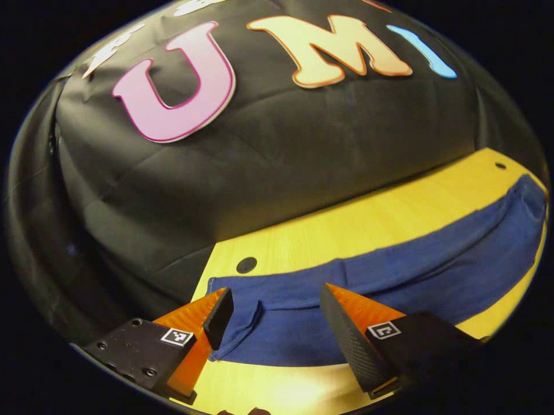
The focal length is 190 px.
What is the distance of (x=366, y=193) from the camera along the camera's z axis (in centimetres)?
42.0

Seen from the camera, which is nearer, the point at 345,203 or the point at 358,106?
the point at 358,106

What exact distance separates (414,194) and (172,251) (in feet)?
2.33

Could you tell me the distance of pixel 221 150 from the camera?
350 millimetres

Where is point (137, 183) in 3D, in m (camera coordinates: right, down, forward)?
(-0.366, -0.076, 0.381)

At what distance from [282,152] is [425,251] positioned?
1.049 ft

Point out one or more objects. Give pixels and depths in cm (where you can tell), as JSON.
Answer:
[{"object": "wooden table", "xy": [366, 222], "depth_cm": 35.9}, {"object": "jeans", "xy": [384, 282]}]

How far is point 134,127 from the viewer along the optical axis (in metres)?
0.30

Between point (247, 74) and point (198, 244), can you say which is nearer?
point (247, 74)

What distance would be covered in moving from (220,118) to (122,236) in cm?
54.5

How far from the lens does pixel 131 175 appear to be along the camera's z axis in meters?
0.37

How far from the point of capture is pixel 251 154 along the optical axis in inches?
14.05

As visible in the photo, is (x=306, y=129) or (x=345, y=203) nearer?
(x=306, y=129)

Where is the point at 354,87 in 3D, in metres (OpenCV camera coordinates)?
(0.155, -0.270, 0.268)

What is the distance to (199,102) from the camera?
28.4 cm

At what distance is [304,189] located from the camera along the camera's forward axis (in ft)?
1.33

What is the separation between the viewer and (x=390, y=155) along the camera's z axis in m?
0.35

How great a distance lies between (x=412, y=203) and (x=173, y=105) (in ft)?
1.86
